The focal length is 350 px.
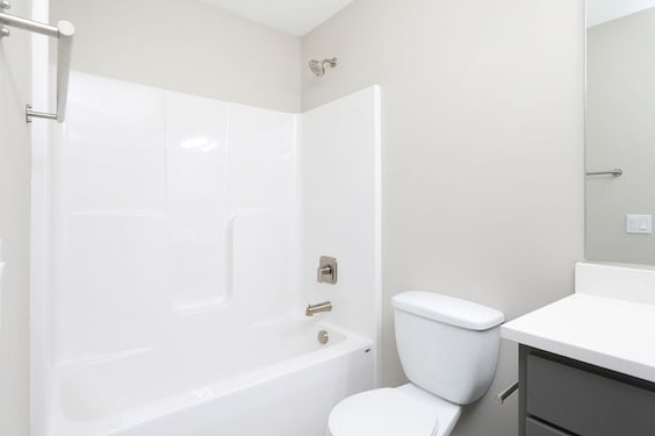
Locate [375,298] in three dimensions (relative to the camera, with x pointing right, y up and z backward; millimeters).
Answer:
(269, -447, -1952)

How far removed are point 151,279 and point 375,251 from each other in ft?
4.06

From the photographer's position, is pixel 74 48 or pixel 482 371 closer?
pixel 482 371

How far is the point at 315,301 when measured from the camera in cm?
238

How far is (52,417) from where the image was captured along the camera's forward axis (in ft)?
4.11

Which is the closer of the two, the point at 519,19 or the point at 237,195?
the point at 519,19

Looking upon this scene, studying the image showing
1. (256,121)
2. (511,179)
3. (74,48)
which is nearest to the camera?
(511,179)

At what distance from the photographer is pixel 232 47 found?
7.46 feet

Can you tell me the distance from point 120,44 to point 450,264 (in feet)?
6.71

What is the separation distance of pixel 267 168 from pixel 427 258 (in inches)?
48.1

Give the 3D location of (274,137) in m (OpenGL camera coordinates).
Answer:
(-0.36, 0.55, -2.39)

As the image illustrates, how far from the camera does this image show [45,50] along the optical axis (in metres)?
1.21

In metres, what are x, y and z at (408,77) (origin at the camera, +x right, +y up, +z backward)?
(0.42, 0.73, -1.81)

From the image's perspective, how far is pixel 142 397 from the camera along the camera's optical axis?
5.96 feet

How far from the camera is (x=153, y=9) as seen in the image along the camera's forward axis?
1.98 metres

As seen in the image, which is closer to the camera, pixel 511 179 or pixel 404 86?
pixel 511 179

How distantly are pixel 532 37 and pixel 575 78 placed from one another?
0.24 meters

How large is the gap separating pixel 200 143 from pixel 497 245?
1687mm

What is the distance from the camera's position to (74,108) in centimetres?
173

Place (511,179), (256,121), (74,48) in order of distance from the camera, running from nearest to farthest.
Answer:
(511,179) → (74,48) → (256,121)

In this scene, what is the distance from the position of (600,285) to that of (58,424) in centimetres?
189

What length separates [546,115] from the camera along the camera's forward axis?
1.31 metres

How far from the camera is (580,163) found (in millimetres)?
1223
